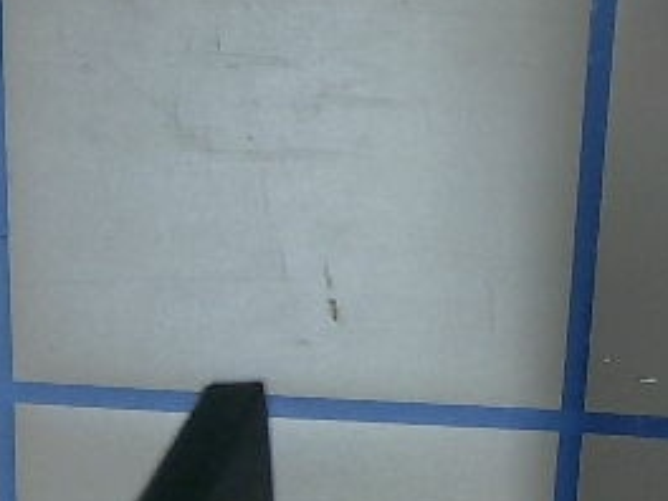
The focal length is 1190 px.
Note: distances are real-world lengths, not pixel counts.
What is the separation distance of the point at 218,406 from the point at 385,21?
1.108ft

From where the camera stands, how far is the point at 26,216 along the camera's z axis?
509 millimetres

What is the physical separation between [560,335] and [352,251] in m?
0.093

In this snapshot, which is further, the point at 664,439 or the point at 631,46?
the point at 664,439

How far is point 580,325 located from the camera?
0.487m

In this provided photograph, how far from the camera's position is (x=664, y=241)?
1.547 ft

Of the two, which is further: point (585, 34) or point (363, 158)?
point (363, 158)

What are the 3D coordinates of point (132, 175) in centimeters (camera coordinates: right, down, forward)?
(-8.0, -3.1, 49.7)

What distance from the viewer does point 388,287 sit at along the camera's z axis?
19.48 inches

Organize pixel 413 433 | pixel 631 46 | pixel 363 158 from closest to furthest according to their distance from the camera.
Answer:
1. pixel 631 46
2. pixel 363 158
3. pixel 413 433

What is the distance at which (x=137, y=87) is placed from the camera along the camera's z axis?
48.5 centimetres

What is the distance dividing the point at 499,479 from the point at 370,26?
200 mm

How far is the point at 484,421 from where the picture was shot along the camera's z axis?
0.506 m

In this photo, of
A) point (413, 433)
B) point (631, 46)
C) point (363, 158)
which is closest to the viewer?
point (631, 46)

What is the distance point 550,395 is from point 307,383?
0.102 meters

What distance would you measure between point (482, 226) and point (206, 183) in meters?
0.112

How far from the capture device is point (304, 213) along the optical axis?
0.491m

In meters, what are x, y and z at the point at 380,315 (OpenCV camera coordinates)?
(0.020, 0.027, 0.499)

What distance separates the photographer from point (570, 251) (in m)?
0.479

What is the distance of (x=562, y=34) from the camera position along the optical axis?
0.453 m

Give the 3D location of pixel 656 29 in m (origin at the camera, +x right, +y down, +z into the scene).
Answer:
(0.125, -0.086, 0.446)

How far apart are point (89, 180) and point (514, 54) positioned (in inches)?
7.04
